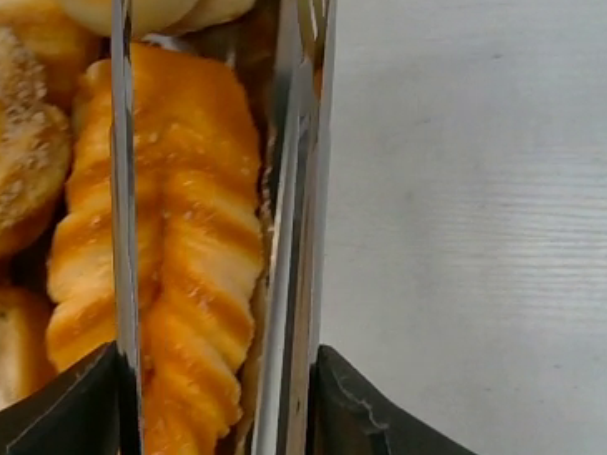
### Is the separation between pixel (x=350, y=435) and the camera under 5 centimeters?
nope

### How far from the camera would you say pixel (x=577, y=442) is? No need to be exact.
26 centimeters

### Looking at this photo, what's the depth of pixel (x=493, y=171)? No need to be exact.
29 centimeters

### Let me know the depth of pixel (x=153, y=108). No need to be exact.
29 centimeters

### Judging from the image, how far is pixel (x=577, y=442) from pixel (x=493, y=171)? No need to be exact.
12 centimeters

### I need to know: is pixel (x=210, y=402) over 20 centimeters from the camera?
yep

